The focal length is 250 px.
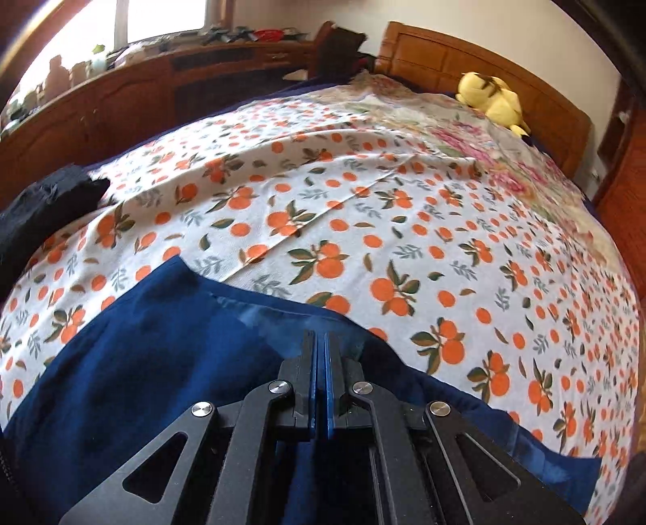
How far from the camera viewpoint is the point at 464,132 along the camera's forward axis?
0.735 m

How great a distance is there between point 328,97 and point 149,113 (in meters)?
0.689

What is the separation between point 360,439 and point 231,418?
0.131 ft

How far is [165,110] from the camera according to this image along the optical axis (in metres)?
0.709

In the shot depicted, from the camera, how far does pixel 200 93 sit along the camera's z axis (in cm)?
80.4

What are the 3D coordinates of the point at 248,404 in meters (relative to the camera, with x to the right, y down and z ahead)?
(-0.021, 0.040, 0.066)

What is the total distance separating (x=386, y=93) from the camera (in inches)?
34.17

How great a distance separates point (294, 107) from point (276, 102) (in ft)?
0.263

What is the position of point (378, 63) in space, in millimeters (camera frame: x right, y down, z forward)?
(361, -1252, 1079)

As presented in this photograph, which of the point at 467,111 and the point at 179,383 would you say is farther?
the point at 467,111

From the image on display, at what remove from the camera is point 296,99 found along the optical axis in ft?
2.156

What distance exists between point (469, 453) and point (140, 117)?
112.6cm

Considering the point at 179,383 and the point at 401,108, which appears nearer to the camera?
the point at 179,383

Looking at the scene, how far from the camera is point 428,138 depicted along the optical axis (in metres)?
0.567

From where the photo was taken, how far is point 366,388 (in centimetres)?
7.6

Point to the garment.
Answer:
[170,355]

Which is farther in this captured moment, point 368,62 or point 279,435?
point 368,62

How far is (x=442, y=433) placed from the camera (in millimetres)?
53
